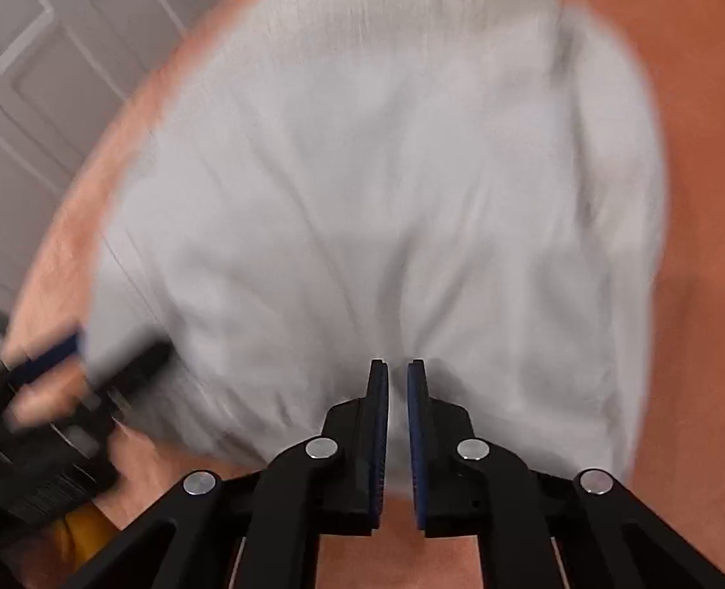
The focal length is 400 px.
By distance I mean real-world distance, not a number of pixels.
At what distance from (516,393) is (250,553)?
0.09 m

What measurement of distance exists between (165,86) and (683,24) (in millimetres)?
738

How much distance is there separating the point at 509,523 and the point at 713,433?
0.16 meters

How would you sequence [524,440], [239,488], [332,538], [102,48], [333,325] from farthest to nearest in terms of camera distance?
[102,48] > [332,538] > [333,325] > [524,440] > [239,488]

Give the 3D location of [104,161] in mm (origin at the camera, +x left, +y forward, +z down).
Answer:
(419, 514, -202)

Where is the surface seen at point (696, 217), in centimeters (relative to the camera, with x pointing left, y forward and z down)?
(-19.6, 17.1, -4.3)

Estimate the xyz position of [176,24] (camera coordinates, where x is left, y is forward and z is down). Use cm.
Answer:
(71.5, 109.4, -96.2)

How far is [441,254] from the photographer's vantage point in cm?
13.6

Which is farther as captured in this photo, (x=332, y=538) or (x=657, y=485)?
(x=332, y=538)

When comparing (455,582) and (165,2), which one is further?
(165,2)

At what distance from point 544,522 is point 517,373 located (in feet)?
0.21

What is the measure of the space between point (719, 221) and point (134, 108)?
795mm

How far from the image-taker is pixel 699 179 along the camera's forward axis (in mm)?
177

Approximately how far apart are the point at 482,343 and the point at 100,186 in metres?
0.57

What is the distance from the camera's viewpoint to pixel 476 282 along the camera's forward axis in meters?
0.13

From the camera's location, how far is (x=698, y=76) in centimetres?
20.3

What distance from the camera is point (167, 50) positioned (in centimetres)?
109.8

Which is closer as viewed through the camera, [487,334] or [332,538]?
[487,334]

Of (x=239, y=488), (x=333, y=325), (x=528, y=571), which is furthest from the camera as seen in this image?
(x=333, y=325)

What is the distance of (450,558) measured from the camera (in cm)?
15.6

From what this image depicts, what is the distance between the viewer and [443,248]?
0.14 m

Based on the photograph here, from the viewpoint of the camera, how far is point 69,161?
2.926ft

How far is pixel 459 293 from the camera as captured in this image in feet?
0.43
